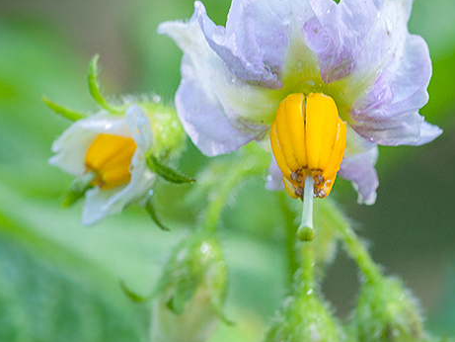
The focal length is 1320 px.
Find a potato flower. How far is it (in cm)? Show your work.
Position in the image: (306, 74)
Opposite edges: (158, 30), (439, 130)
Size in pixels = sqrt((439 - 158)**2 + (130 - 30)**2) = 298 px
True size ~ 2.2 cm
Distance = focal length * true size / size in pixels = 1320 * 2.2 / 298 = 9.7 cm
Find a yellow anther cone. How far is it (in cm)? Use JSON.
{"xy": [308, 142], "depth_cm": 9.5}
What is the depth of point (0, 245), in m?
0.154
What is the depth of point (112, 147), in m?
0.105
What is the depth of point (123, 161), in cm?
10.5
